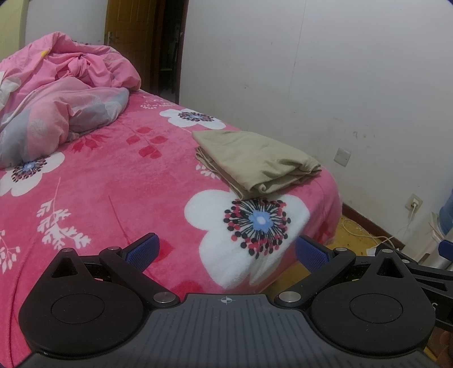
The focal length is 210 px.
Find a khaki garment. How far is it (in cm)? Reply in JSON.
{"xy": [256, 161], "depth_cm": 40.3}
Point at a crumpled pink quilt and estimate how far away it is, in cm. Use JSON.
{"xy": [65, 93], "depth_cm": 46.2}
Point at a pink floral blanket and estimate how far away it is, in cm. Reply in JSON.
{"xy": [113, 204], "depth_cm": 33.1}
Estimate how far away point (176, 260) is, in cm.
26.1
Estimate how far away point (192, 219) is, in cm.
32.7
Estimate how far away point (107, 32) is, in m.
1.46
